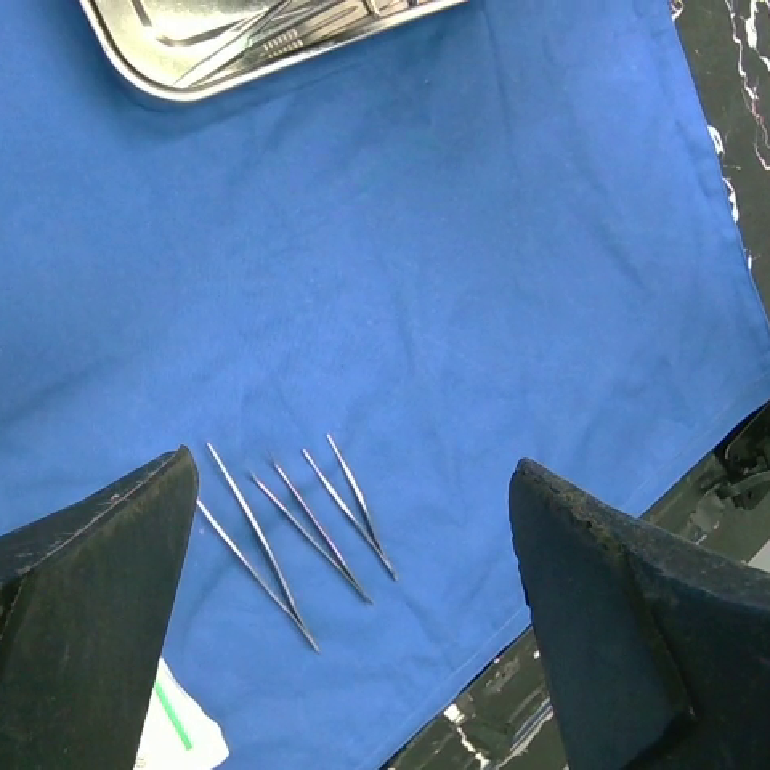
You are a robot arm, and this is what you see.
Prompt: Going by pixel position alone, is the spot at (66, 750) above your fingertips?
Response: No.

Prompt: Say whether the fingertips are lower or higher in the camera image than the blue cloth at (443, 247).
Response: Lower.

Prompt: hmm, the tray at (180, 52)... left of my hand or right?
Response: Left.

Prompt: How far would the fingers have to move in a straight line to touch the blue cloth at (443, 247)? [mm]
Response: Around 245 mm.

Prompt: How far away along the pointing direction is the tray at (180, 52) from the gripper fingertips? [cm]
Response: Around 22.9 cm.

